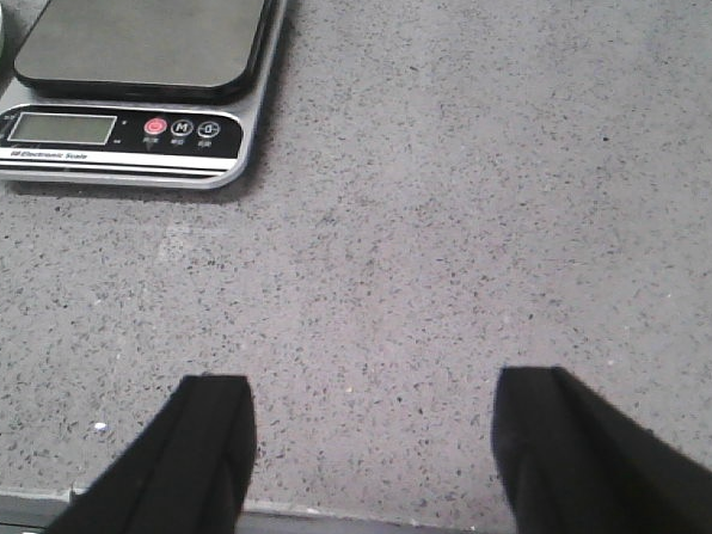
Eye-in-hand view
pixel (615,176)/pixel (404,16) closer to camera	pixel (615,176)
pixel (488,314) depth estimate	279 mm
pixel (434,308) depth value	281 mm
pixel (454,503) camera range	233 mm
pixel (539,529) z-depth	85 mm
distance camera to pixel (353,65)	384 mm
